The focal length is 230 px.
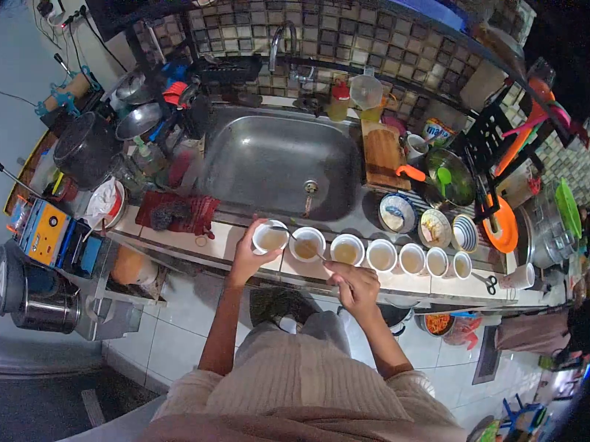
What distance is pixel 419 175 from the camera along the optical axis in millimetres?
456

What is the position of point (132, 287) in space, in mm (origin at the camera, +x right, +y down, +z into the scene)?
(-959, 396, 1059)

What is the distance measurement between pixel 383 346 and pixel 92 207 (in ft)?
2.54

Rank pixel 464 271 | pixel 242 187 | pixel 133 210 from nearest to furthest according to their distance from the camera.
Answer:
pixel 464 271 < pixel 133 210 < pixel 242 187

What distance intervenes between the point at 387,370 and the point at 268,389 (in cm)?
23.1

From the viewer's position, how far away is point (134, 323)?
1046mm

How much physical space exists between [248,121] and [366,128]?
42.0 cm

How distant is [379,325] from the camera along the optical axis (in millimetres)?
335

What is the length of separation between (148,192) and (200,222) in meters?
0.18

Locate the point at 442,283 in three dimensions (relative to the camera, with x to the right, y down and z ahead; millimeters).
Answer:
(399, 161, 498)

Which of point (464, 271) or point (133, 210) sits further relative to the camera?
point (133, 210)

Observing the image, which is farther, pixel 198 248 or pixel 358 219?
pixel 358 219

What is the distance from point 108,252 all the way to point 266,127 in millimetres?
818

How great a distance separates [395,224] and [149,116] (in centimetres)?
78.3

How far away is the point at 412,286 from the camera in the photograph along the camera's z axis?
50.5 centimetres

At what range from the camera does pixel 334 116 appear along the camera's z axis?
0.70m

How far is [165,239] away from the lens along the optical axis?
520mm

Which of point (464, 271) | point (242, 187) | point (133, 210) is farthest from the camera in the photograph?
point (242, 187)

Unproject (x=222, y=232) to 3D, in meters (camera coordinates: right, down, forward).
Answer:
(-0.177, 0.028, 0.534)

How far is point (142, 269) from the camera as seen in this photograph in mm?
1048

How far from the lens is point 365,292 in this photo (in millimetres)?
298

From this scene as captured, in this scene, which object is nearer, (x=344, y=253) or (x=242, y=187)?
(x=344, y=253)

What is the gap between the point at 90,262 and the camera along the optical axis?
0.64m
